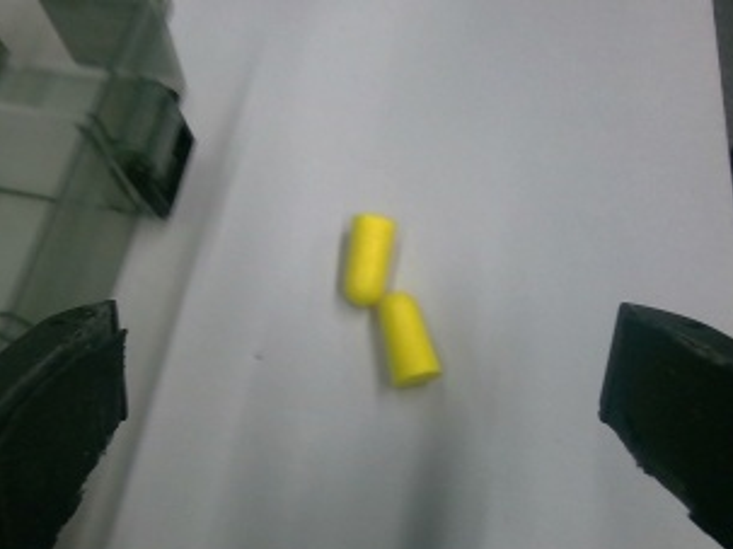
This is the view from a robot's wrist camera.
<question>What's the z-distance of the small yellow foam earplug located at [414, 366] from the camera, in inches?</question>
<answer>Roughly 4.9 in.</answer>
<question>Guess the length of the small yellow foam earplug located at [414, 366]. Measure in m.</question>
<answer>Roughly 0.023 m at its longest.</answer>
